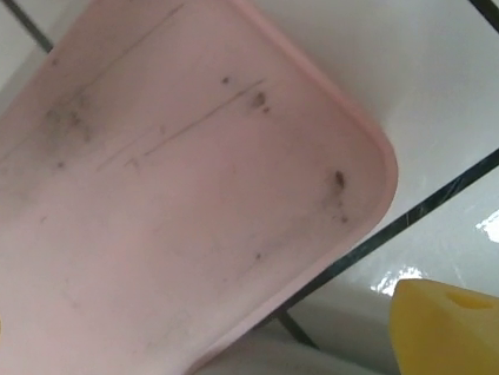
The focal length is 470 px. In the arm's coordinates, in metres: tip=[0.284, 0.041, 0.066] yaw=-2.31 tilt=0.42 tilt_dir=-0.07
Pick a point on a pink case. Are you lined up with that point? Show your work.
Pink case: pixel (178, 171)
Where the gripper would land: (219, 256)
Offset right in the image ≈ -0.010 m
Offset up in the image ≈ 0.022 m
Image right, in the arm's axes = (cos(yaw), sin(yaw)) = (cos(-2.31), sin(-2.31)) = (-0.674, -0.739)
Image up, in the arm's axes = (-sin(yaw), cos(yaw)) = (0.739, -0.674)
Move = offset right · image right + offset up · image up = -0.010 · (-0.674, -0.739) + 0.022 · (0.739, -0.674) = (0.023, -0.007) m
New position = tip + move = (0.284, 0.041) + (0.023, -0.007) = (0.307, 0.034) m
Length of the move = √(0.023² + (-0.007)²) = 0.024 m
Lined up (within 0.02 m)? 0.024 ≥ 0.02, so no
